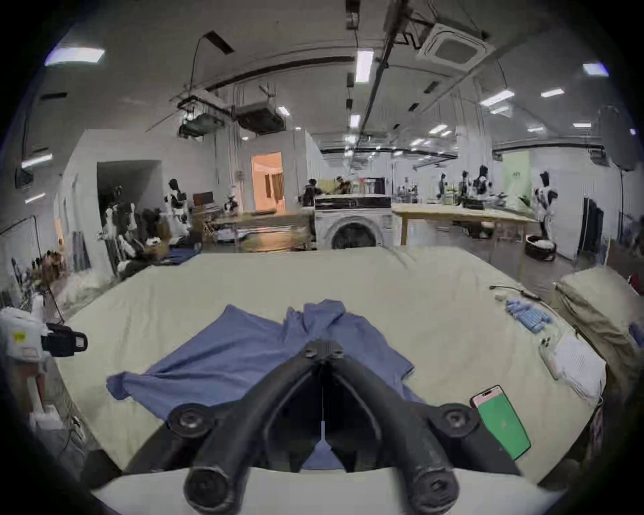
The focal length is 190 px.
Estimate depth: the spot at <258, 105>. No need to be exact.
386 cm.
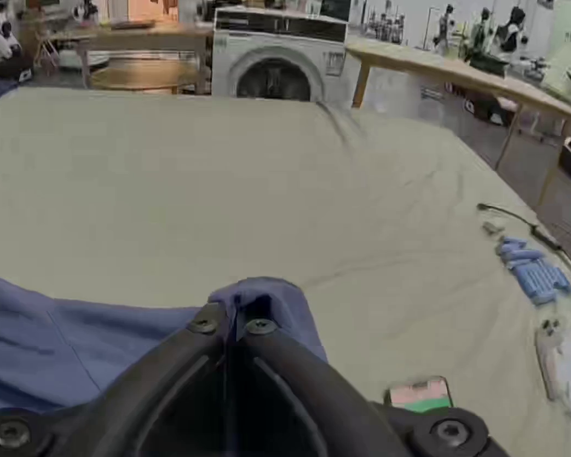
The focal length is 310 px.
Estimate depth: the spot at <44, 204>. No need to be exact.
41 cm.
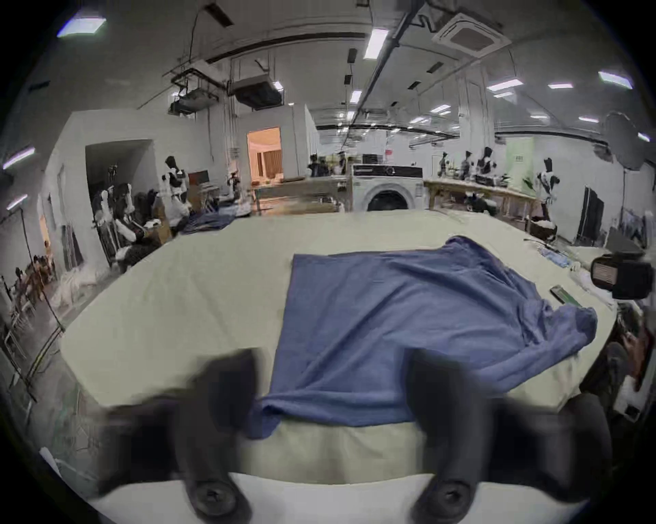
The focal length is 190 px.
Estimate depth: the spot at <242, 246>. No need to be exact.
66 cm.
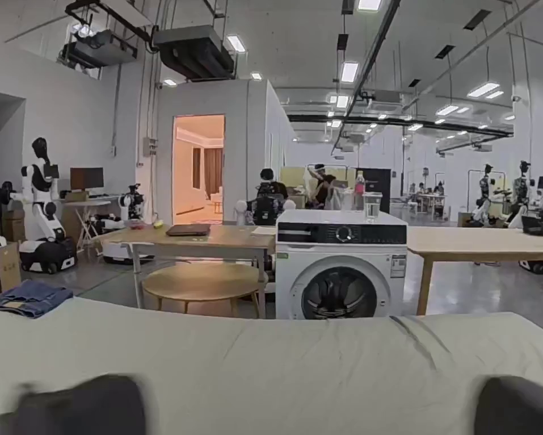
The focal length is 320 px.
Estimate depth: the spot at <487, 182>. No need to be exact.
538 cm.
